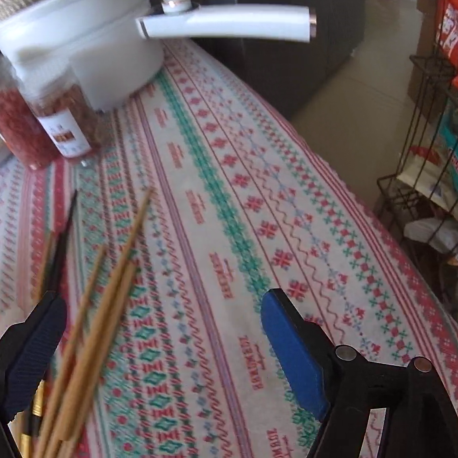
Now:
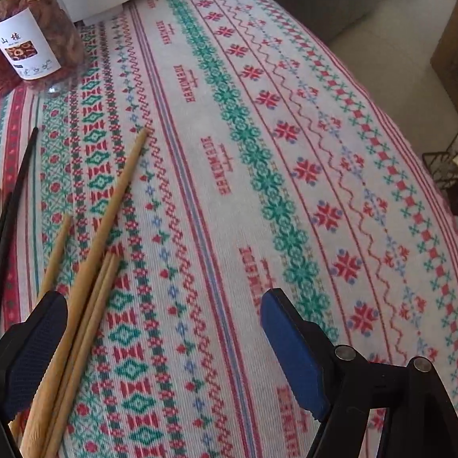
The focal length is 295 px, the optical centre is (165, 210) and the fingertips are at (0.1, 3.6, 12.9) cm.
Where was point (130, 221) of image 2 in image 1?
[142, 244]
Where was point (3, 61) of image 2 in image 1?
[47, 141]
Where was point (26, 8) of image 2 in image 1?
[66, 107]
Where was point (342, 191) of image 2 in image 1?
[278, 213]
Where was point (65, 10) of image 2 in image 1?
[90, 106]
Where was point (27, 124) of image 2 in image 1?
[68, 187]
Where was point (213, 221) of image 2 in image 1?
[193, 240]
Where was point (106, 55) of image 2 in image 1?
[120, 137]
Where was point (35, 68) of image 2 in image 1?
[73, 148]
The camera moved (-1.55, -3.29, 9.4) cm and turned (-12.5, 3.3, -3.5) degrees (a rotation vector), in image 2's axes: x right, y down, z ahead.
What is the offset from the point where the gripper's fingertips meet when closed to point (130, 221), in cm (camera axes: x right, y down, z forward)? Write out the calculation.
In image 1: (142, 244)
Lens distortion: small
Without the rotation = (142, 244) rotated by (12.5, -3.3, 3.5) degrees = (125, 177)
Parallax in y = 177 - 221 = -44 px
Pixels from centre = 177 - 210 = -33 px
Depth = (focal length * move down - pixels from centre * move ahead) / parallax = (295 * (-3.29) - (-33) * 9.4) / (-44) = (-970.55 - (-310.2)) / (-44) = -660.35 / (-44) = 15.0 cm
Right of the camera = (x - centre x) * depth / focal length = (130 - 165) * 15.0 / 295 = -1.8 cm
Down from the camera = (y - centre y) * depth / focal length = (221 - 210) * 15.0 / 295 = 0.6 cm
Offset = (right, down, depth) - fingertips = (-1.8, 0.6, 15.0) - (0.1, 3.6, 12.9) = (-1.9, -3.0, 2.1) cm
Between the fingers? no
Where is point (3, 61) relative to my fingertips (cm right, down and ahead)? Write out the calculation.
In image 1: (47, 141)
Lens distortion: too large to triangulate
Depth ~ 20.4 cm
Right of the camera ~ -14.1 cm
Down from the camera ~ -13.0 cm
Offset = (right, down, depth) - fingertips = (-14.1, -13.0, 20.4) - (0.1, 3.6, 12.9) = (-14.2, -16.6, 7.5) cm
Between the fingers? no
